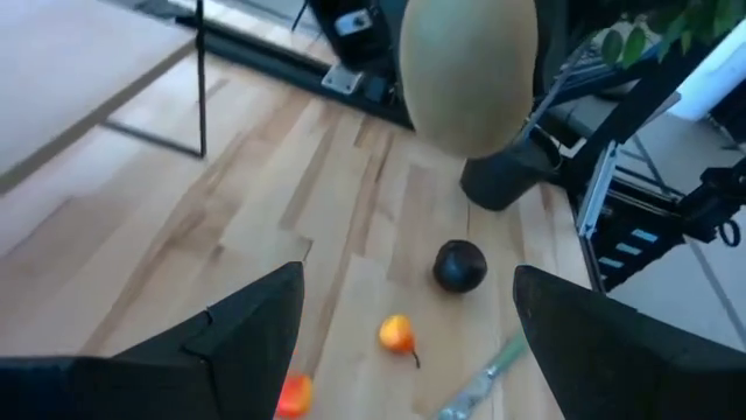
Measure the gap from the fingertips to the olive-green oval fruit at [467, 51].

72 millimetres

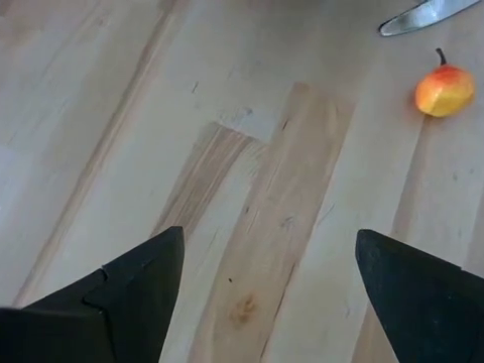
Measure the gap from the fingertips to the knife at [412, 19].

208 millimetres

